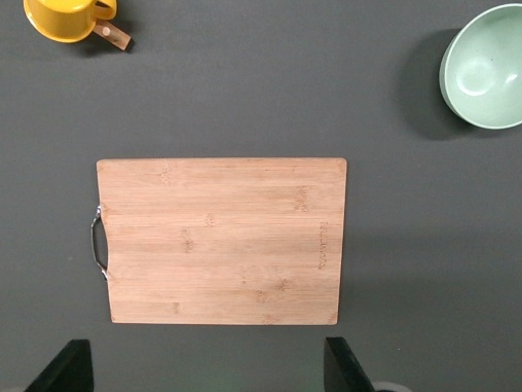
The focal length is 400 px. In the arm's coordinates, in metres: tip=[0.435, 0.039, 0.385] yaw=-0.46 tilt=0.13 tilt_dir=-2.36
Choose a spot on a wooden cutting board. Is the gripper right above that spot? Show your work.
Wooden cutting board: at (218, 240)
Where the gripper would land: (238, 199)
Gap right in the picture ≈ -0.029 m
Gap up in the picture ≈ -0.057 m
Picture right, in the arm's axes = (cos(yaw), sin(yaw)) = (cos(-0.46), sin(-0.46)) = (0.896, -0.444)
Picture up, in the arm's axes = (-sin(yaw), cos(yaw)) = (0.444, 0.896)
Move = gap right × picture right + gap up × picture up = -0.029 × (0.896, -0.444) + (-0.057) × (0.444, 0.896) = (-0.051, -0.038) m
New position = tip + move = (0.435, 0.039) + (-0.051, -0.038) = (0.384, 0.001) m
Length of the move = √((-0.051)² + (-0.038)²) = 0.064 m
Lined up (within 0.02 m)? 0.064 ≥ 0.02, so no
